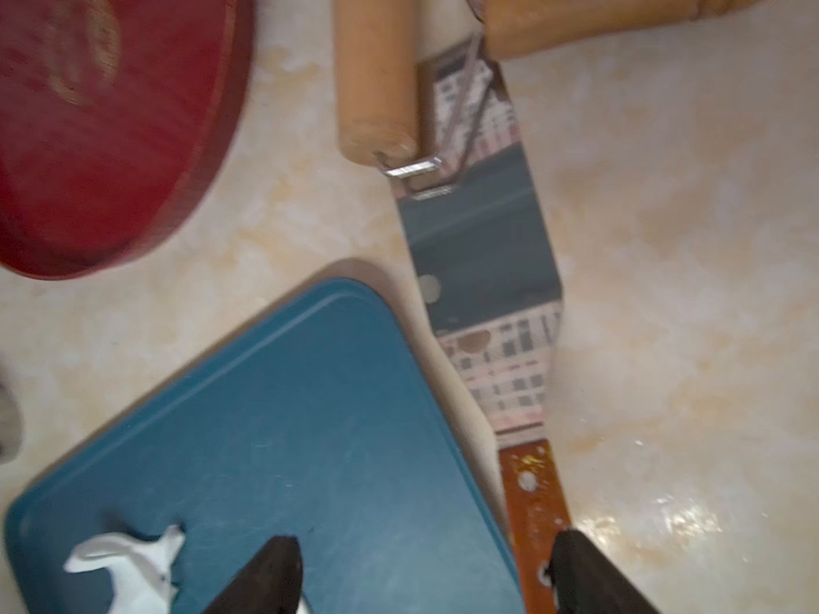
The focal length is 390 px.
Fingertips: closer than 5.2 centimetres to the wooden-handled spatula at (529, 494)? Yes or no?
No.
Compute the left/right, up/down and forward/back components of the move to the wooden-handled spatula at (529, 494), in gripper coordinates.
Right: 4.2 centimetres, down: 3.0 centimetres, forward: 5.0 centimetres.
